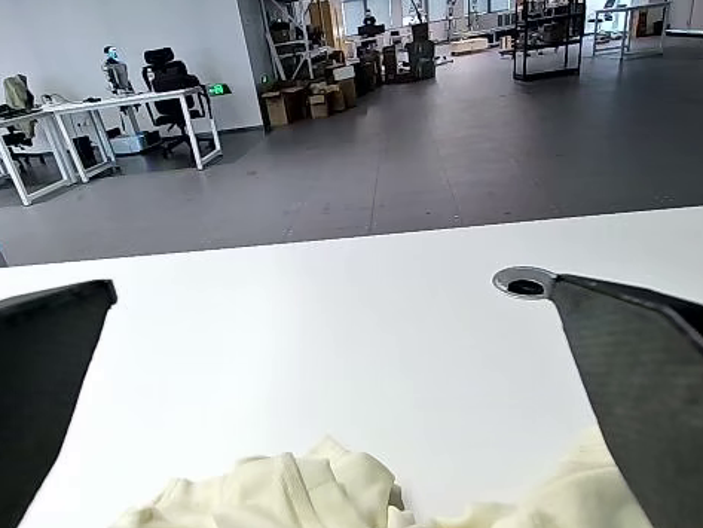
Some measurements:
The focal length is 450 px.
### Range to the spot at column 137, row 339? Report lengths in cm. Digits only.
47.9

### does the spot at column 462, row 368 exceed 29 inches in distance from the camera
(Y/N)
N

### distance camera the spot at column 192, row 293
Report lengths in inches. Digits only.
22.1

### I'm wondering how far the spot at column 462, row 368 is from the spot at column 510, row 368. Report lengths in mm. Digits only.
37

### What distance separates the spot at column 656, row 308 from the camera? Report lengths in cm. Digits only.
6.2

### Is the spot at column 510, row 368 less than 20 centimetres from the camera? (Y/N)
N

